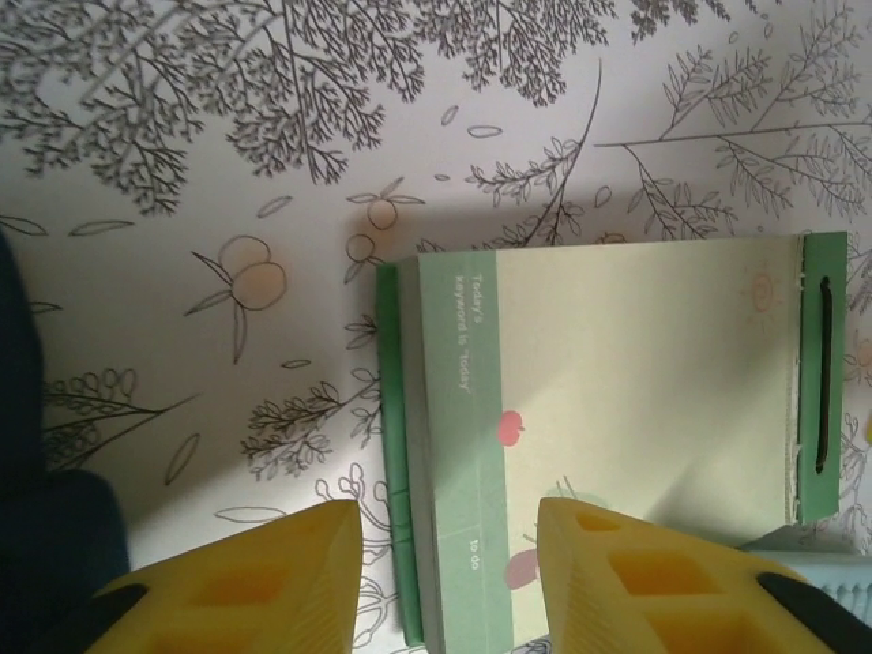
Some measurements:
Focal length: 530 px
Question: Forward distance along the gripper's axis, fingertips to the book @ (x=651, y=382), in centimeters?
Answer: About 4.4 cm

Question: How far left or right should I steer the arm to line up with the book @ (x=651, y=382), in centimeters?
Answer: 5.1 cm to the right

